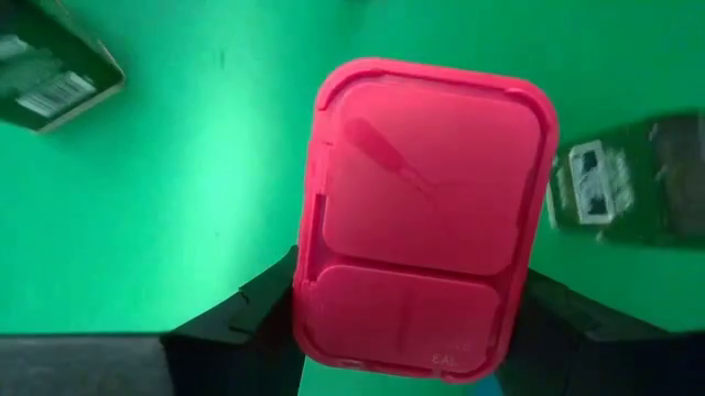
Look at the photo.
[INFO] viewer distance to the point at [472, 135] (inches): 2.7
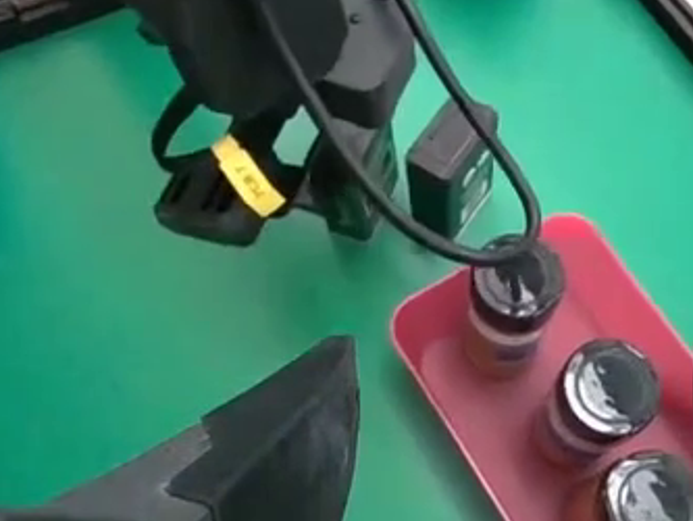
[INFO] viewer distance to the point at [479, 519] (inches): 14.5
